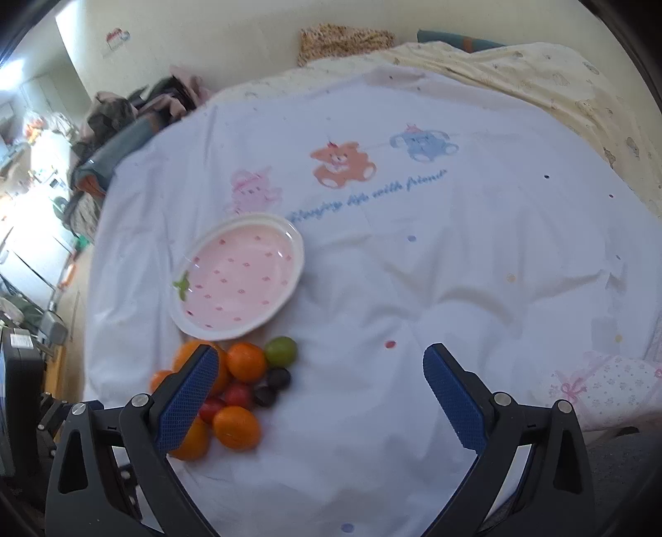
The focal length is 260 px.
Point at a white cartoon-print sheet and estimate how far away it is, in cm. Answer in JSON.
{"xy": [451, 215], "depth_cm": 29.5}
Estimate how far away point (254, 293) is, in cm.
31.3
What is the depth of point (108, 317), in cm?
30.1
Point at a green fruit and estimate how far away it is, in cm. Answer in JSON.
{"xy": [281, 349], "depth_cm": 24.0}
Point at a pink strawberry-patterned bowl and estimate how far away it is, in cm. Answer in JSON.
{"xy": [242, 271], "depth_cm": 33.8}
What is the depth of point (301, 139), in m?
0.49
